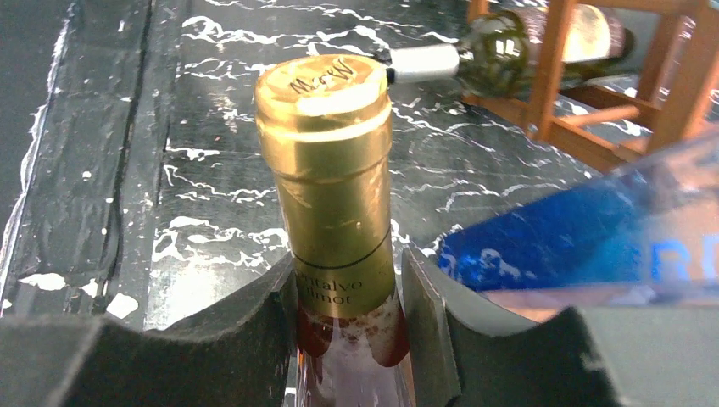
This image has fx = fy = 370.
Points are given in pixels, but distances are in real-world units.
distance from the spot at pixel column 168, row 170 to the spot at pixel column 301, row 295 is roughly 269mm
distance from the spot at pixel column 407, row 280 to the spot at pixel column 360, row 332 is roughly 23mm
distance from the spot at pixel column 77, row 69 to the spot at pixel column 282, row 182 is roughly 361mm
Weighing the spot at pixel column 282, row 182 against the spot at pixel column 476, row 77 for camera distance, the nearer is the spot at pixel column 282, row 182.
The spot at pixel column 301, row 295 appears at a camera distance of 113mm.
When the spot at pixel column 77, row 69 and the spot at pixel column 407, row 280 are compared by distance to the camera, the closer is the spot at pixel column 407, row 280.
